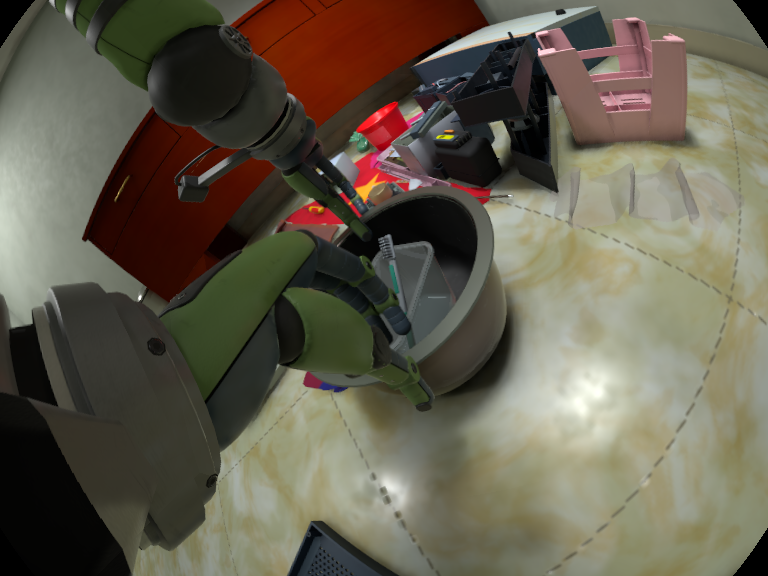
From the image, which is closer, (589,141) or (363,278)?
(363,278)

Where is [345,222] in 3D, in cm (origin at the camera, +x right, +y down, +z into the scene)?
(-4.5, -7.7, 31.3)

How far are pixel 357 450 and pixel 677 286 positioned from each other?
0.420 metres

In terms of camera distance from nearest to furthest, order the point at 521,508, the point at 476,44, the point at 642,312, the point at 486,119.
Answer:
the point at 521,508
the point at 642,312
the point at 486,119
the point at 476,44

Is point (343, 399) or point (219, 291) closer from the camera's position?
point (219, 291)

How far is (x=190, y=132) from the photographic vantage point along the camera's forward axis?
0.695 metres

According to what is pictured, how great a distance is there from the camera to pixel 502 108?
0.282 meters

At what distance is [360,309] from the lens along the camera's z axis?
199mm

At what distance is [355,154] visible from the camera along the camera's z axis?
106.0cm

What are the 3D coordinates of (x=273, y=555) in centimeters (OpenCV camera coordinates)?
(-17.1, 41.3, 25.0)

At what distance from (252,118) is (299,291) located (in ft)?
0.514

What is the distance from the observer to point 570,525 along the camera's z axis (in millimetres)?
127

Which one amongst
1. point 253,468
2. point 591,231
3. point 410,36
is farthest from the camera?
point 410,36

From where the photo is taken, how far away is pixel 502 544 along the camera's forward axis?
15.0 cm

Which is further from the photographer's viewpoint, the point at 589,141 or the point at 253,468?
the point at 253,468

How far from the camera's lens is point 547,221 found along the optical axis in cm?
31.9

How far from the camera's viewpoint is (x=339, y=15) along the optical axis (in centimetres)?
63.4

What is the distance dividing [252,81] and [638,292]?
0.389 meters

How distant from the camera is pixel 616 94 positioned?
33.1 centimetres

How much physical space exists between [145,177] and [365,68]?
93.6 centimetres

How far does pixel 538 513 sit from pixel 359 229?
0.352 metres

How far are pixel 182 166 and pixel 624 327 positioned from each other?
1.229 metres

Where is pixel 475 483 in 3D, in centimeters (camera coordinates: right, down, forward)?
(8.8, 18.7, 20.4)
